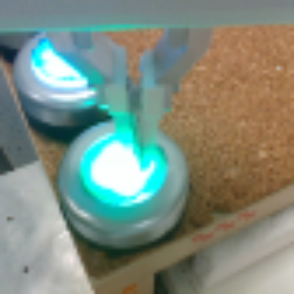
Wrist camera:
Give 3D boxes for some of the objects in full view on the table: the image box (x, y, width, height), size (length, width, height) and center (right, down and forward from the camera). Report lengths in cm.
- silver round push light: [60, 122, 129, 126]; [6.5, 5.8, 4.2]; [-1.3, 2.3, 19.4] cm

